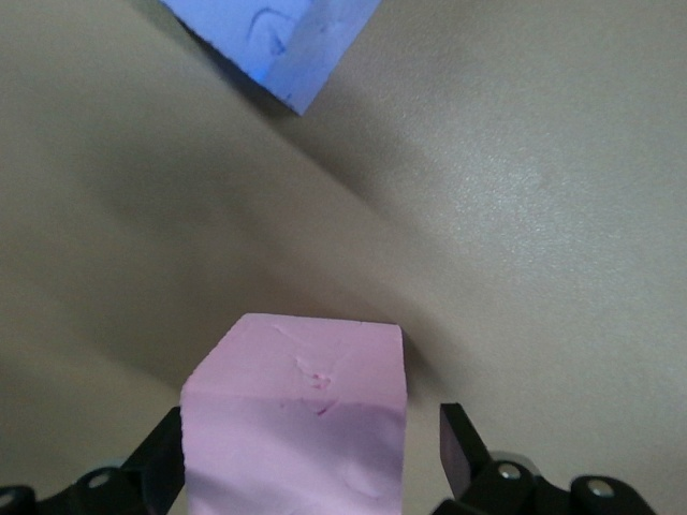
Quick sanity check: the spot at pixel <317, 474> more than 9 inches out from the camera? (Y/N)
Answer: N.
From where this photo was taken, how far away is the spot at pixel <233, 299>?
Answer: Approximately 6.6 inches.
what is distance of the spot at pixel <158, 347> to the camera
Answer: Approximately 6.8 inches.
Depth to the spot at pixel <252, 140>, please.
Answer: Approximately 6.0 inches.
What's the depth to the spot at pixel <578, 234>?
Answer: Approximately 6.0 inches.
